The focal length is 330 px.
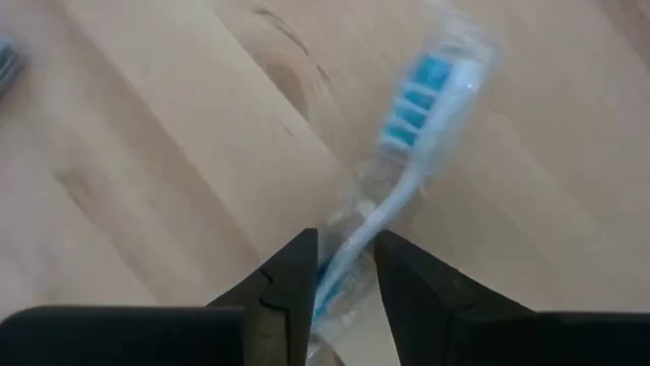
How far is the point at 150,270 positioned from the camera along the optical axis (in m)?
0.129

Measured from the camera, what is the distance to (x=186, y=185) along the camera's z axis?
0.122 metres

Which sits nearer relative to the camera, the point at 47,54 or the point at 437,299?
the point at 437,299

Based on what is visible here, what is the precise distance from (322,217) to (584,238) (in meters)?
0.082

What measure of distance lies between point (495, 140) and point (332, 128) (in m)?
0.051

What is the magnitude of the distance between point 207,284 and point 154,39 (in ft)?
0.302

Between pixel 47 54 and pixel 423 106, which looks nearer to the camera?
pixel 423 106

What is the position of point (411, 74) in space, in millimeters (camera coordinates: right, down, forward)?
(28, -35, 103)

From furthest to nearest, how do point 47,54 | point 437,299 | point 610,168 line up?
point 47,54 → point 610,168 → point 437,299

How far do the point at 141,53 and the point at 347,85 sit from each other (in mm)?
77

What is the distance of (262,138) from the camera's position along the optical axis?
11.5cm

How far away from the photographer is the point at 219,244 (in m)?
0.122

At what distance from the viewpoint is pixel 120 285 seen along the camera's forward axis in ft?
0.436

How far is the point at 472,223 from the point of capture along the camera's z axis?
0.105 meters

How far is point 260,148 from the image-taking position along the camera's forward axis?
4.53 inches

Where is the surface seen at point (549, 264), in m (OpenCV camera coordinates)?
(0.071, 0.025, 0.102)

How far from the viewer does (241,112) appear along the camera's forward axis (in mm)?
115

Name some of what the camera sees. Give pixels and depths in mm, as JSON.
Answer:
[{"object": "toothbrush", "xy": [411, 177], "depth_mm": 105}]
